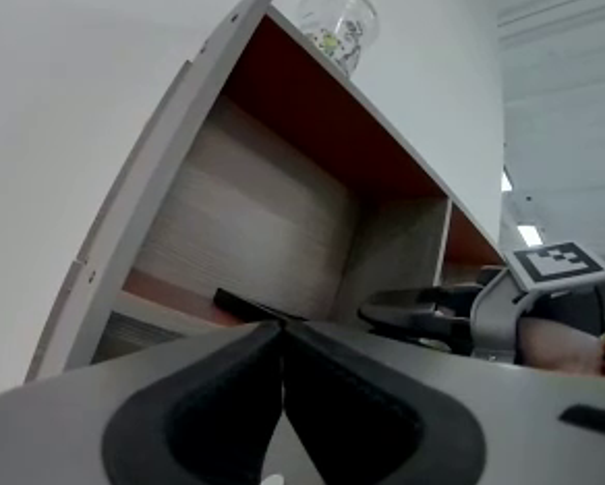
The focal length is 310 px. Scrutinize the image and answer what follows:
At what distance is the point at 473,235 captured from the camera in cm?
45.8

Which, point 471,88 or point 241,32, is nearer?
point 241,32

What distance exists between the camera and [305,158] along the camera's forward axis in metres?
0.383

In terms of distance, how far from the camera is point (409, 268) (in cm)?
37.4

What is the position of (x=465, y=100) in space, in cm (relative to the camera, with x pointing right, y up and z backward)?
(45.4, 37.0, -74.9)

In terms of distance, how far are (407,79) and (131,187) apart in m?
0.558

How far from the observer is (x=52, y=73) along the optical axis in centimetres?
19.5

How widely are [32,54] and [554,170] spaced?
3.731 meters

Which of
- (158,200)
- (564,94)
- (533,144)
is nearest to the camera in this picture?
(158,200)

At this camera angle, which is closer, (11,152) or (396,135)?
(11,152)

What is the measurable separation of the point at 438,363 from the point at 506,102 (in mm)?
2750

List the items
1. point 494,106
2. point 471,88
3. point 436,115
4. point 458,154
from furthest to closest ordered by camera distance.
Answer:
point 494,106
point 471,88
point 458,154
point 436,115

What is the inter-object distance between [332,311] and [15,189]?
0.383 metres

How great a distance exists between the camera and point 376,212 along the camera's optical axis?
0.439m

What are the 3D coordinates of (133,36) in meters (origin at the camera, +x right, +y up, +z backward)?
(-0.164, 0.194, -0.233)

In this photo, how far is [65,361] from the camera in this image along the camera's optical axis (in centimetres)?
13.2

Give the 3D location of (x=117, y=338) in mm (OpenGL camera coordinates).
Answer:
(-159, -90, -250)

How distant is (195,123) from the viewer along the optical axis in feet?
0.514

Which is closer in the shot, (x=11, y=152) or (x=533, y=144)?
(x=11, y=152)

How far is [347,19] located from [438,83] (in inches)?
19.24

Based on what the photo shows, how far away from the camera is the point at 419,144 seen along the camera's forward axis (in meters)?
0.573

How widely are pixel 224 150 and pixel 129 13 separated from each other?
173mm

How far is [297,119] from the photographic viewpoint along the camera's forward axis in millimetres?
305
